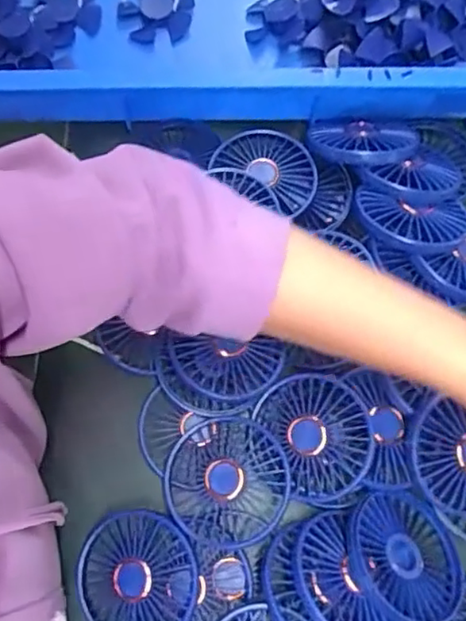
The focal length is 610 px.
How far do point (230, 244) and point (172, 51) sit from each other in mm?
310

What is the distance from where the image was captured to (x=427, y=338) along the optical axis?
13.19 inches

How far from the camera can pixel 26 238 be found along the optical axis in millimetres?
270

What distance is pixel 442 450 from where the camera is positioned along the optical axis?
43.7cm

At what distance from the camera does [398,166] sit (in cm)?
47.7

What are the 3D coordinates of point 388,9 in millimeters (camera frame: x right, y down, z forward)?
(126, -246, 501)

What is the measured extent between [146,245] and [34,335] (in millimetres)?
74

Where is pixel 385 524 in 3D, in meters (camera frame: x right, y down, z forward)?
(0.104, 0.147, 0.433)

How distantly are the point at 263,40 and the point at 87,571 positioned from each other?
46.8 centimetres

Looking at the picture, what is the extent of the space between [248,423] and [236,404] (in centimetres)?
1.7

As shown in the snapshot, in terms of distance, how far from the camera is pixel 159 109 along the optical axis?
19.94 inches

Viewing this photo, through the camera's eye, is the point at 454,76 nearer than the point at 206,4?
Yes

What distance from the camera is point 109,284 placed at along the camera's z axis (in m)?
0.306

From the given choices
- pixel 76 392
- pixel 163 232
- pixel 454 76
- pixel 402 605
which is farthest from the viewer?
pixel 76 392

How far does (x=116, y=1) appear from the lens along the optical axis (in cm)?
55.5

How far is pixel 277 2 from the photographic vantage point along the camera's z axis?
0.557 metres

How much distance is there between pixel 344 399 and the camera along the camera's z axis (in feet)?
1.459

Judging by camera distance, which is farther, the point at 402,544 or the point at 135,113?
the point at 135,113

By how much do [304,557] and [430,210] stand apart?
0.265 m

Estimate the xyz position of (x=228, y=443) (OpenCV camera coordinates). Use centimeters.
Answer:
(-0.4, 9.8, 45.2)

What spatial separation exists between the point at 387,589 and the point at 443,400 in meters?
0.130

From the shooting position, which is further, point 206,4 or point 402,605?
point 206,4

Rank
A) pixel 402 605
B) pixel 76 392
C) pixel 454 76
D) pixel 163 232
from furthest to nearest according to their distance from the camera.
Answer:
pixel 76 392 > pixel 454 76 > pixel 402 605 > pixel 163 232
